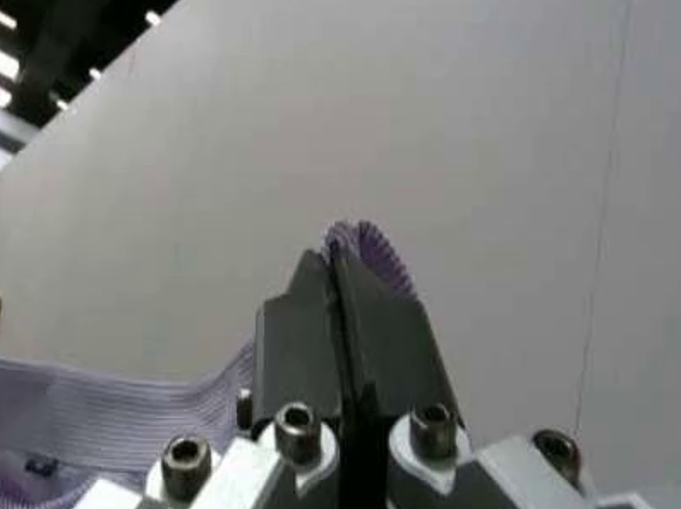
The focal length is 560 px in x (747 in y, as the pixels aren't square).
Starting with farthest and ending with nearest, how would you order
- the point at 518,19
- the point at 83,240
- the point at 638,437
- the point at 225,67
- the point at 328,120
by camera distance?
the point at 83,240 → the point at 225,67 → the point at 328,120 → the point at 518,19 → the point at 638,437

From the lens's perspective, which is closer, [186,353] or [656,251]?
[656,251]

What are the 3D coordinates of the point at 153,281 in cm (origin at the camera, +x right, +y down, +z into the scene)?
(-55.0, 5.9, 157.9)

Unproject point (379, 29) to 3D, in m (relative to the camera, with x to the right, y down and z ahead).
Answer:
(0.068, -0.310, 1.060)

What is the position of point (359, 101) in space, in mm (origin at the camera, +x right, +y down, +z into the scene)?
(31, -211, 1056)

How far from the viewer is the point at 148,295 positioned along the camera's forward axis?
1.579 metres

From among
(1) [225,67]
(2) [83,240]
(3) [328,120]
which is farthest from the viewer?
(2) [83,240]

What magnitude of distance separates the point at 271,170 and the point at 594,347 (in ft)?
2.484

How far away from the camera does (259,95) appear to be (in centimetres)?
134.6

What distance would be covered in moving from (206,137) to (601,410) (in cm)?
116.6

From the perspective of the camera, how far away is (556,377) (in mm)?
661

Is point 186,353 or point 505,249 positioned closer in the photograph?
point 505,249

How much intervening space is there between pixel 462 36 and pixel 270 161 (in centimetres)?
49.2

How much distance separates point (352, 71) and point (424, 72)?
0.624 feet

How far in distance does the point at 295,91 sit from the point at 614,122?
0.697 meters

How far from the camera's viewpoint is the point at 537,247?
0.720m

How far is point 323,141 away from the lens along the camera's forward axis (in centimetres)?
111.3

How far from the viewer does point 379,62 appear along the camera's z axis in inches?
40.77

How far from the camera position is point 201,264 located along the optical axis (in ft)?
4.518

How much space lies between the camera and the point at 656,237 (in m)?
0.622

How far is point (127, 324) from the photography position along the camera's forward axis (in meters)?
1.655

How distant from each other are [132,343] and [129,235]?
1.132 ft

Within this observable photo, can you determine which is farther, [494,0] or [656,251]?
[494,0]
